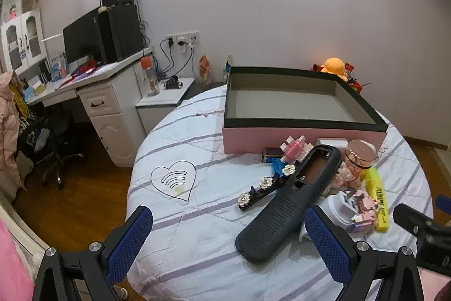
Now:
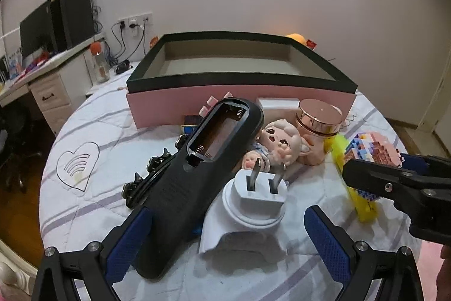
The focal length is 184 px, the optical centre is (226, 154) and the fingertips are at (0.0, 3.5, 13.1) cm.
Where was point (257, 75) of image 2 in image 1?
[320, 121]
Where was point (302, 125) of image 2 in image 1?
[348, 160]
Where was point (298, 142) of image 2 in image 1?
[345, 172]
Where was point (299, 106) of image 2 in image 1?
[348, 146]
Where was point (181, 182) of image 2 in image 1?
[290, 198]
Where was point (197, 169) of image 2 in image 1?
[301, 190]
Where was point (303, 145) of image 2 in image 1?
[348, 174]
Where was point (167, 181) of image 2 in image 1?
[280, 197]
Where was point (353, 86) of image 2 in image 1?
[385, 126]
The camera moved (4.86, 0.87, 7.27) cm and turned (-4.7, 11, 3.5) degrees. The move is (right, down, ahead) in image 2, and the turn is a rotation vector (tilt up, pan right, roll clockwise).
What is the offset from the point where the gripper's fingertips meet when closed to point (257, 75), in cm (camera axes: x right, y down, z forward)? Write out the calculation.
Match in image 1: (320, 121)
Lens distortion: large, but it has little effect on this depth
Corrected for the turn = (320, 121) rotated by (4.7, -11, -3.5) degrees = (278, 104)
Shift in y = 104 − 75 = 29 px
Pixels from centre = 104 − 154 = -50 px
Depth = (focal length × move down − pixels from centre × move ahead) / shift = (184 × 0.87 − (-50) × 7.27) / 29 = (160.08 − (-363.5)) / 29 = 523.58 / 29 = 18.1 cm
Right of the camera ≈ 3.3 cm
Down from the camera ≈ -8.4 cm
Offset = (right, down, depth) − fingertips = (3.3, -8.4, 18.1) − (0.0, 3.5, 13.1) = (3.3, -11.9, 5.0) cm
Between the fingers? no
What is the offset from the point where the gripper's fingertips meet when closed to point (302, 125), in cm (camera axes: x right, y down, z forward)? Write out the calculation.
Match in image 1: (348, 160)
Lens distortion: too large to triangulate
Estimated depth ≈ 15.3 cm
Right of the camera ≈ 6.8 cm
Down from the camera ≈ -2.5 cm
Offset = (right, down, depth) − fingertips = (6.8, -2.5, 15.3) − (0.0, 3.5, 13.1) = (6.8, -6.0, 2.2) cm
Between the fingers? no
